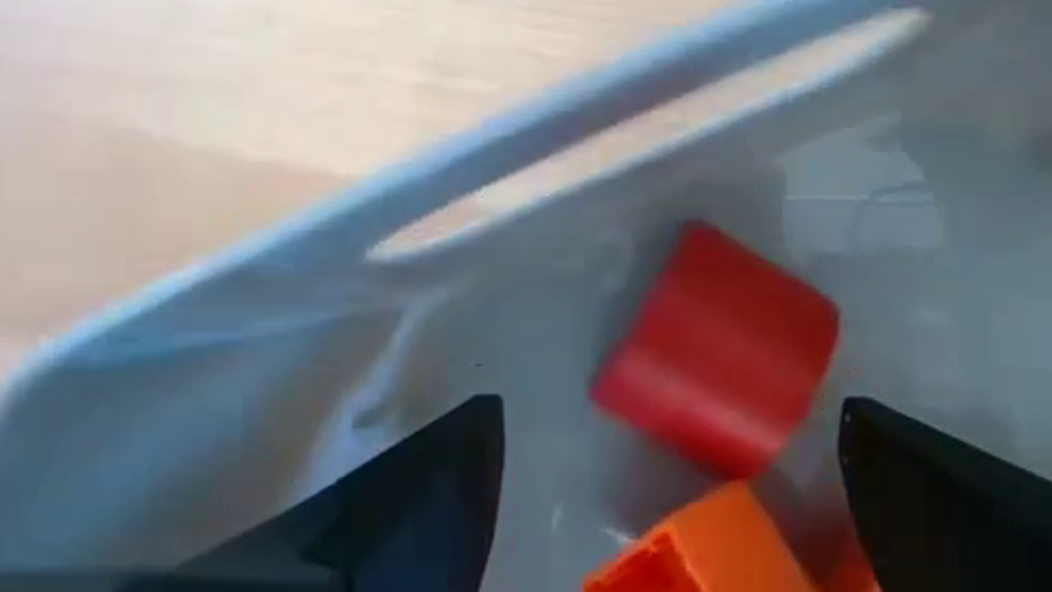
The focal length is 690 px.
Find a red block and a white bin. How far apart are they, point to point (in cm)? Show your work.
Red block: pixel (714, 369), depth ~ 11.4 cm
White bin: pixel (1023, 186), depth ~ 12.0 cm
Difference in the image plane ~ 6.4 cm
Depth difference = 12.0 - 11.4 = 0.6 cm
Straight-line distance = sqrt(difference in the image plane**2 + depth difference**2) = sqrt(6.4**2 + 0.6**2) = 6.4 cm
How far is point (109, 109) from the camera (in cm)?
13.6
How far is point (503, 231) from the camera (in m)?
0.130
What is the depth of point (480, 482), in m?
0.087
